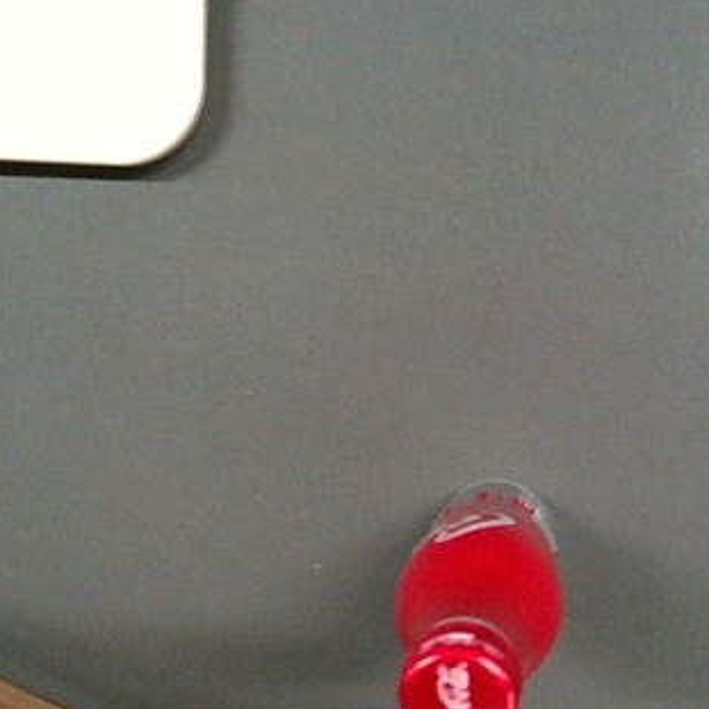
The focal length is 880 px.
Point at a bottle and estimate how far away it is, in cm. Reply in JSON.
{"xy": [479, 591], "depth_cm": 23.3}
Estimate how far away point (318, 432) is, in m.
0.38
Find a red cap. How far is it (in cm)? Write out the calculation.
Pixel: (459, 689)
Edges: (400, 693), (520, 693)
Size in pixels = 520 - 400 = 120 px
Real size ~ 2.7 cm
Depth = focal length * real size / size in pixels = 880 * 2.7 / 120 = 19.8 cm
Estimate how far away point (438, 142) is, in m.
0.36
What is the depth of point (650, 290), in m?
0.36
